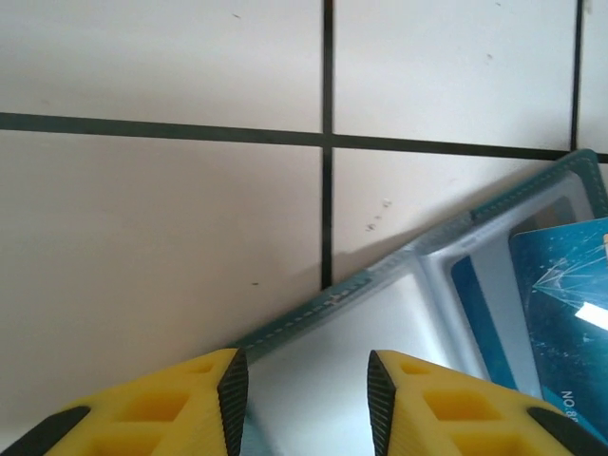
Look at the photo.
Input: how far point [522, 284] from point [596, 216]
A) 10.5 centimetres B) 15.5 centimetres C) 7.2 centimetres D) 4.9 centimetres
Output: D)
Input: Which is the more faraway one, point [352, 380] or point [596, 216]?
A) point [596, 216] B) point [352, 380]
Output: A)
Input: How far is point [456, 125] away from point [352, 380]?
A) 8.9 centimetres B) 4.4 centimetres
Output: A)
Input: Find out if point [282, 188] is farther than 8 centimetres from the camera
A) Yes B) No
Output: A)
